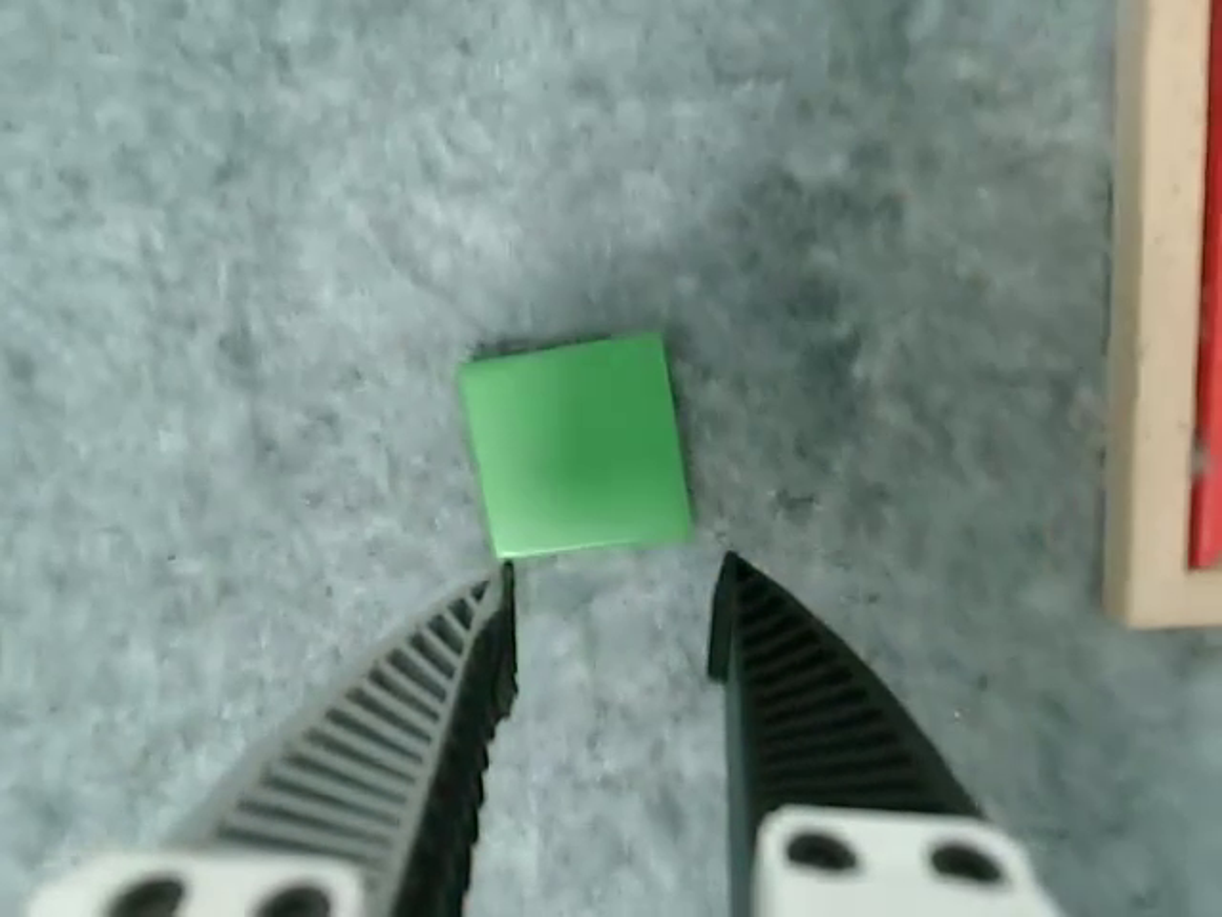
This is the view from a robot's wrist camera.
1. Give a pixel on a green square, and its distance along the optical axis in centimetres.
(579, 442), 14.4 centimeters
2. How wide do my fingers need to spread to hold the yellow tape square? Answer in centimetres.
I don't see a yellow tape square.
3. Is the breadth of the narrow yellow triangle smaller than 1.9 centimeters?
I can't answer that: there isn't a narrow yellow triangle in the photo.
